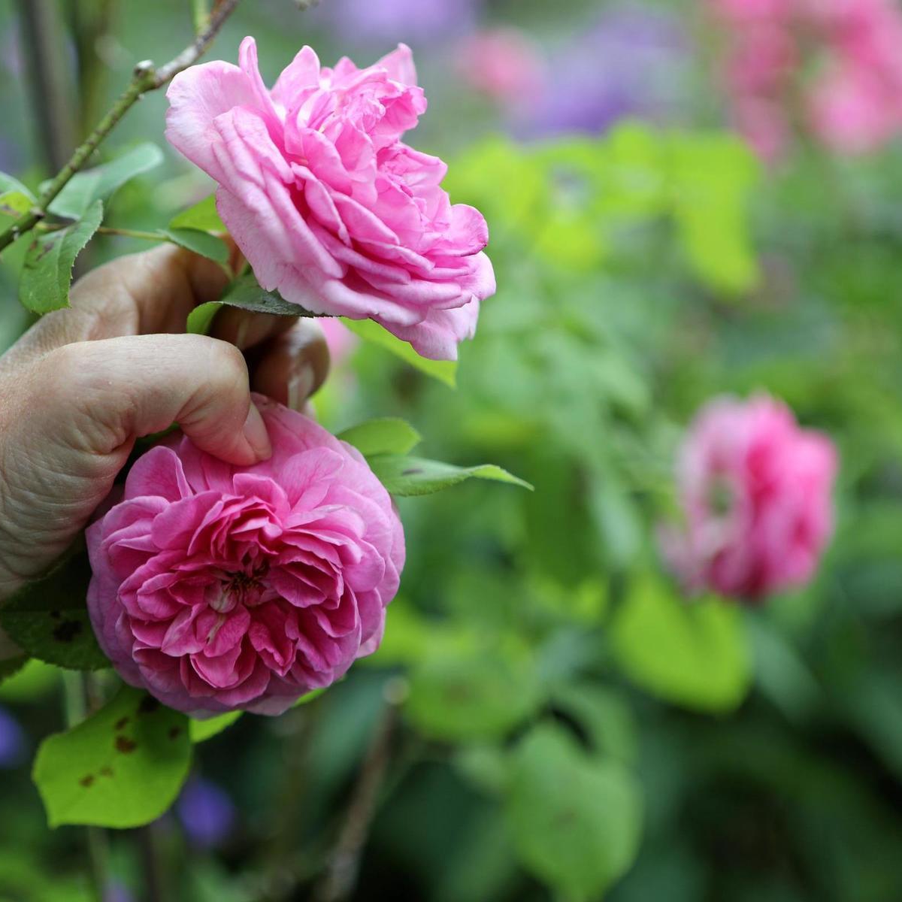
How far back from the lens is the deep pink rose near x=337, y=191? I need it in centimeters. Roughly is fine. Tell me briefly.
Depth: 35 centimetres.
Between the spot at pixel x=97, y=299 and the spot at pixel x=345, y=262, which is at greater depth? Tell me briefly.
The spot at pixel x=97, y=299 is deeper.
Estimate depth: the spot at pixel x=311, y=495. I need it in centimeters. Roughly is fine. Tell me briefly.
It's roughly 37 centimetres from the lens.
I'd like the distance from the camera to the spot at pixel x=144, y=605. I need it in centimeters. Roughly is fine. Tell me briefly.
About 36 centimetres from the camera.
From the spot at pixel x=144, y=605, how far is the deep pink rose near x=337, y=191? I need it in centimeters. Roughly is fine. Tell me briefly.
Around 10 centimetres, point to point.
